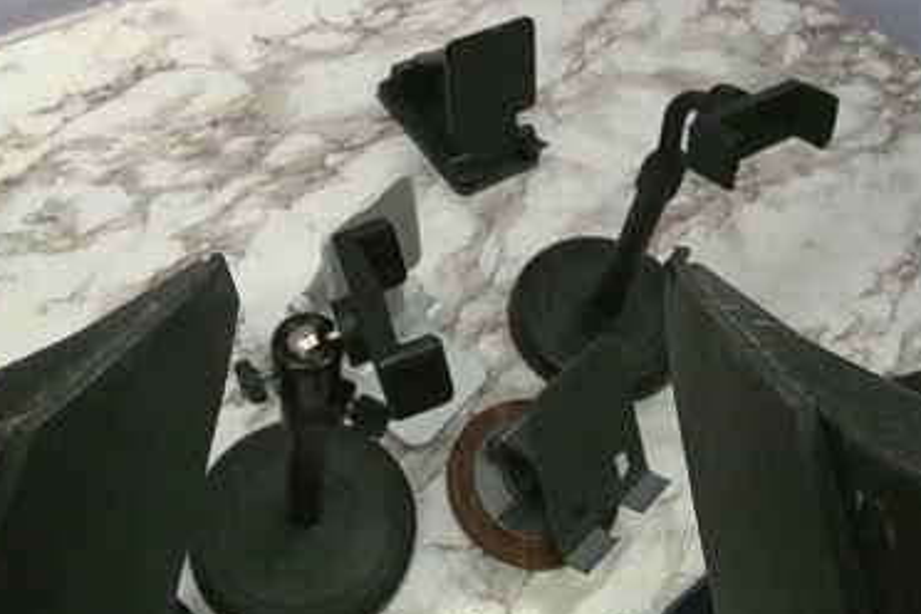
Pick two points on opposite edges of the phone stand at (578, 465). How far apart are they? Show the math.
Real span ≈ 10.3 cm
Edge pixels: (468, 531), (638, 430)
Span in the image = √((638 - 468)² + (531 - 430)²) = 198 px
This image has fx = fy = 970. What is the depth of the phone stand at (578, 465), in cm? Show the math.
Distance from the camera = focal length × real span / span in the image = 970 × 10.3 / 198 = 50.5 cm
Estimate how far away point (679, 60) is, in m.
0.777
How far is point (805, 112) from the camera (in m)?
0.436
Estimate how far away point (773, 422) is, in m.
0.097
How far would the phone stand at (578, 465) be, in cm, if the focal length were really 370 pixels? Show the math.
Distance from the camera = focal length × real span / span in the image = 370 × 10.3 / 198 = 19.2 cm
